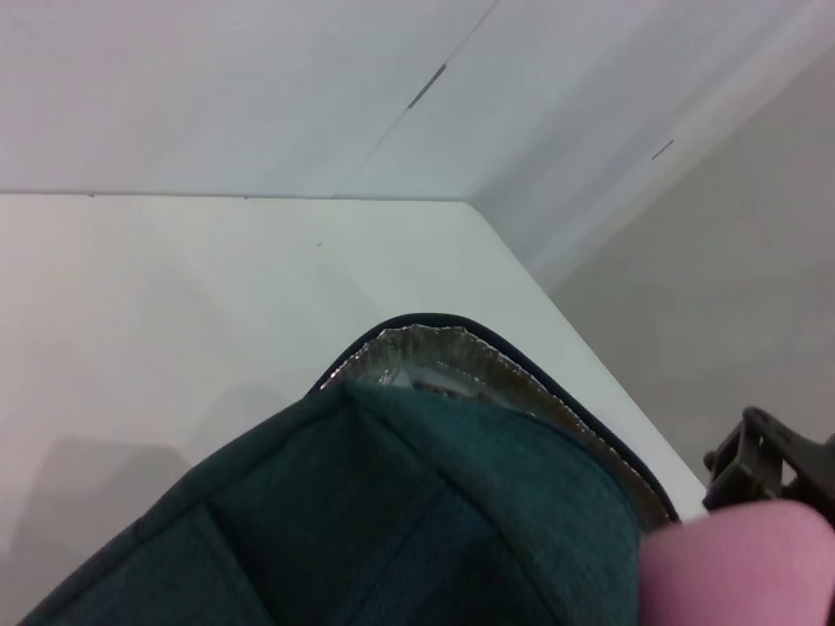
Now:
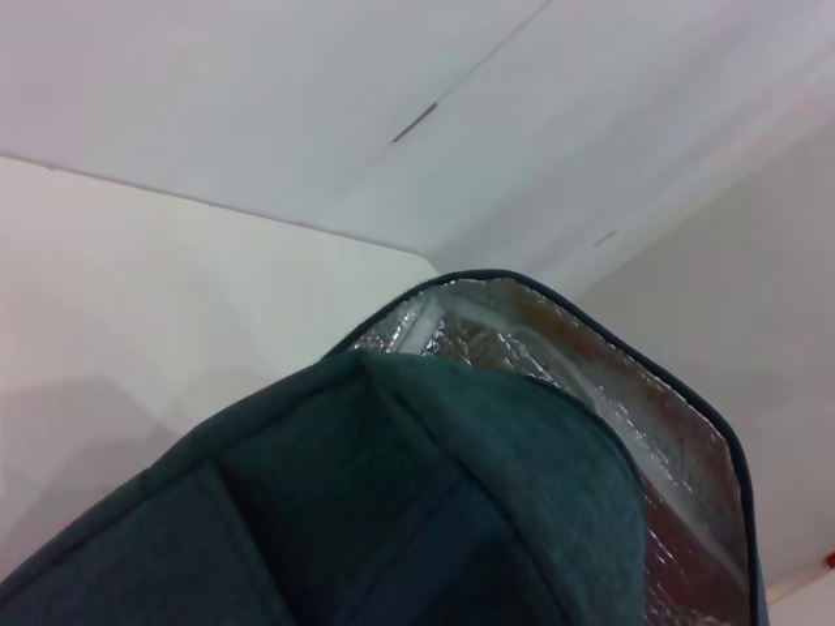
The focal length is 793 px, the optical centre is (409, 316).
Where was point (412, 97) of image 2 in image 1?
[418, 65]
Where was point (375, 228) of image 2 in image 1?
[410, 184]
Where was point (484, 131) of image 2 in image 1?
[501, 79]
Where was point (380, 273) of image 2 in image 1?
[420, 226]
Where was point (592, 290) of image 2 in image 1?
[659, 200]
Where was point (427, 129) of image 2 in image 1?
[440, 90]
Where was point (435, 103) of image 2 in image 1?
[443, 65]
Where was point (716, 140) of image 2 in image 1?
[768, 36]
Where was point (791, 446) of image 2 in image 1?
out of view
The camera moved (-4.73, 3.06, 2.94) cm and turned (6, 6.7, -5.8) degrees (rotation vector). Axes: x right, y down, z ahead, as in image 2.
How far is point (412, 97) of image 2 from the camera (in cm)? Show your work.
In image 1: (418, 65)
Lens distortion: small
With the camera's turn undone = (418, 65) rotated by (-6, -6.7, 5.8) degrees = (347, 150)
Shift in x = 347 − 412 = -65 px
Pixels from centre = 347 − 409 = -62 px
Depth = (focal length × move right − pixels from centre × move ahead) / shift = (793 × (-4.73) − (-62) × 2.94) / (-65) = (-3750.89 − (-182.28)) / (-65) = -3568.61 / (-65) = 54.9 cm
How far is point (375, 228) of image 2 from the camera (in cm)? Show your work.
In image 1: (410, 184)
Lens distortion: small
With the camera's turn undone = (410, 184) rotated by (-6, -6.7, 5.8) degrees = (327, 264)
Shift in x = 327 − 375 = -48 px
Pixels from centre = 327 − 409 = -82 px
Depth = (focal length × move right − pixels from centre × move ahead) / shift = (793 × (-4.73) − (-82) × 2.94) / (-48) = (-3750.89 − (-241.08)) / (-48) = -3509.81 / (-48) = 73.1 cm
